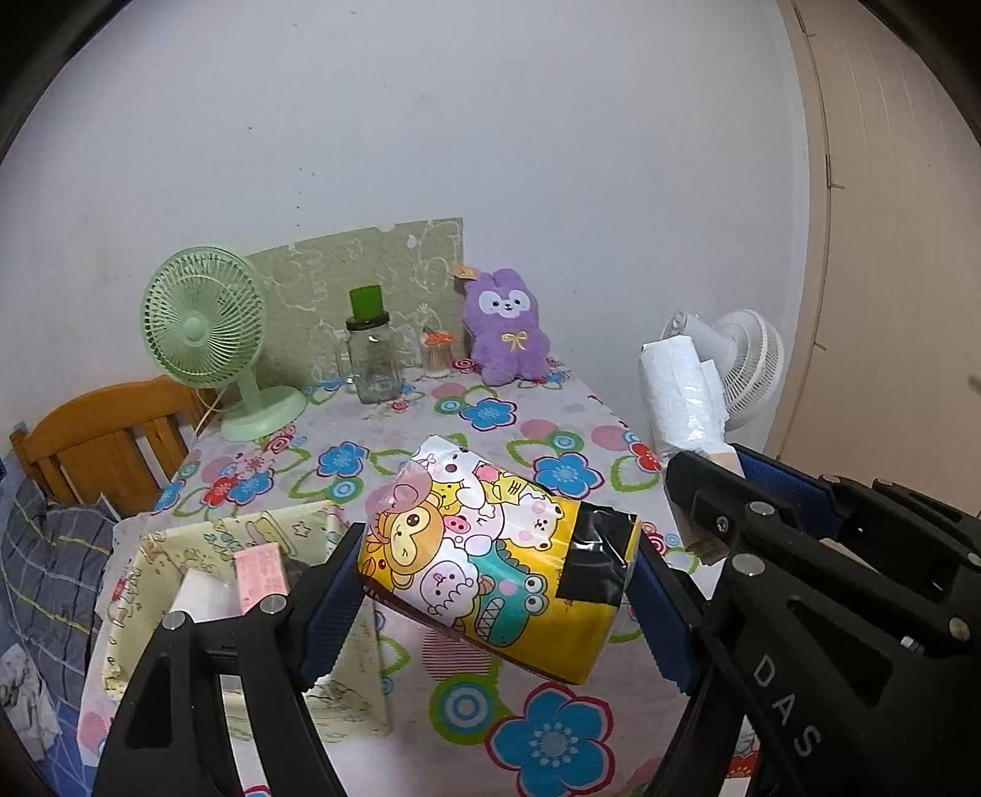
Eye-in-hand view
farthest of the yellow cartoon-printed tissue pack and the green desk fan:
the green desk fan
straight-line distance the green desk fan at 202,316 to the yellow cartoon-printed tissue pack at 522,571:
20.8 inches
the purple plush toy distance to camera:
24.8 inches
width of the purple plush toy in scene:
4.7 inches
